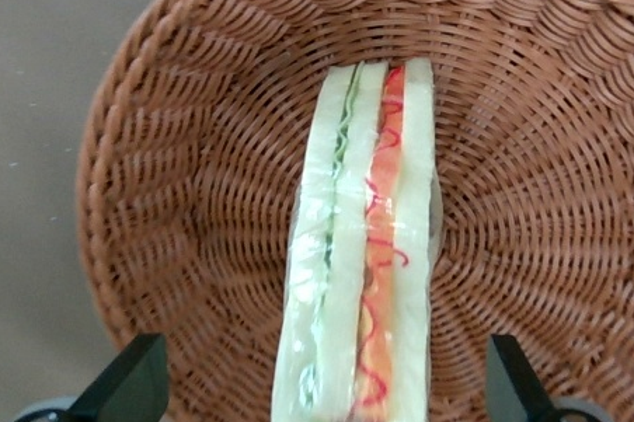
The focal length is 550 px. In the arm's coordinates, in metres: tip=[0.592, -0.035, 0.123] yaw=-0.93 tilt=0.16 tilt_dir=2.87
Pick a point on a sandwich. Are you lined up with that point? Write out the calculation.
Sandwich: at (355, 274)
Spot straight below the gripper: (336, 325)
Offset right in the image ≈ 0.005 m
Offset up in the image ≈ 0.013 m
Image right, in the arm's axes = (cos(yaw), sin(yaw)) = (cos(-0.93), sin(-0.93)) = (0.598, -0.802)
Image up, in the arm's axes = (-sin(yaw), cos(yaw)) = (0.802, 0.598)
Move = offset right × image right + offset up × image up = 0.005 × (0.598, -0.802) + 0.013 × (0.802, 0.598) = (0.013, 0.004) m
Goal = tip + move = (0.592, -0.035) + (0.013, 0.004) = (0.605, -0.031) m
Length of the move = √(0.013² + 0.004²) = 0.014 m
Lined up (within 0.02 m)? 0.014 < 0.02, so yes
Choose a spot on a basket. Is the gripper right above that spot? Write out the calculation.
Basket: at (592, 146)
Spot straight below the gripper: (336, 325)
Offset right in the image ≈ 0.102 m
Offset up in the image ≈ 0.038 m
Image right, in the arm's axes = (cos(yaw), sin(yaw)) = (cos(-0.93), sin(-0.93)) = (0.598, -0.802)
Image up, in the arm's axes = (-sin(yaw), cos(yaw)) = (0.802, 0.598)
Move = offset right × image right + offset up × image up = 0.102 × (0.598, -0.802) + 0.038 × (0.802, 0.598) = (0.091, -0.059) m
Goal = tip + move = (0.592, -0.035) + (0.091, -0.059) = (0.683, -0.094) m
Length of the move = √(0.091² + (-0.059)²) = 0.108 m
Lined up (within 0.02 m)? 0.108 ≥ 0.02, so no
